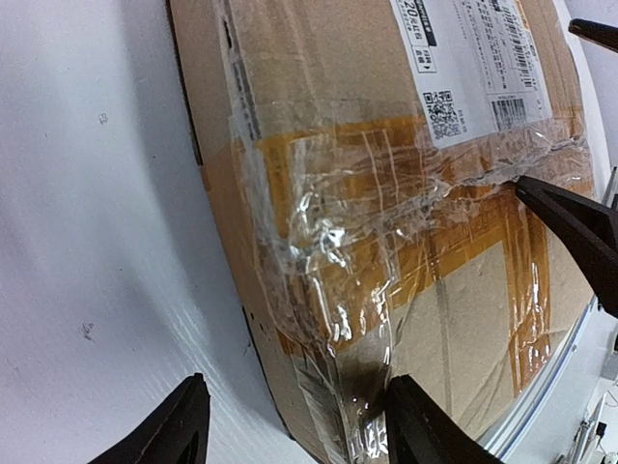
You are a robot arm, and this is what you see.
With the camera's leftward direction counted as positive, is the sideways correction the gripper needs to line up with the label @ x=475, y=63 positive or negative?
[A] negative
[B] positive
[A]
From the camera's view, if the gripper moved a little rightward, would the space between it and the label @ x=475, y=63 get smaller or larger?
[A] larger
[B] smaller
[B]
